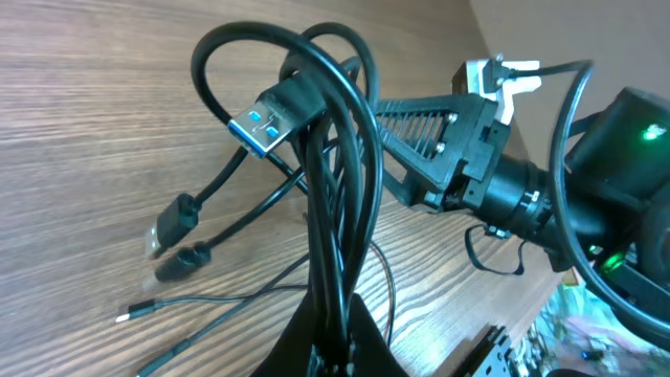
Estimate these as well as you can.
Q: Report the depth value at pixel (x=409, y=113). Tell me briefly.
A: Pixel (x=409, y=113) has a depth from the camera of 225 mm.
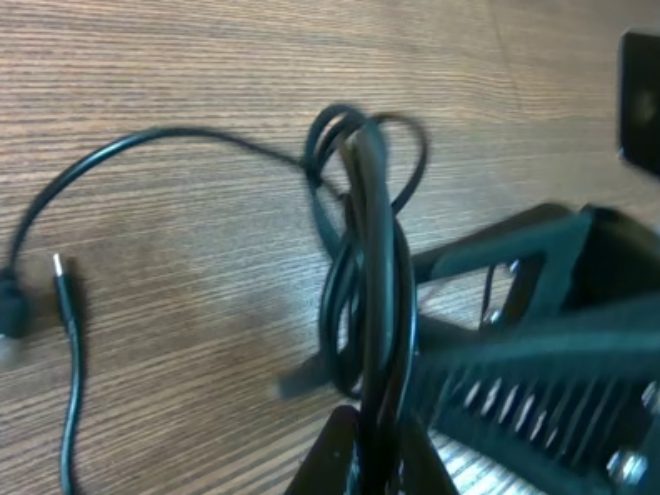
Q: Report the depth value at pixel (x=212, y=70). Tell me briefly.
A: Pixel (x=212, y=70) has a depth from the camera of 249 mm.
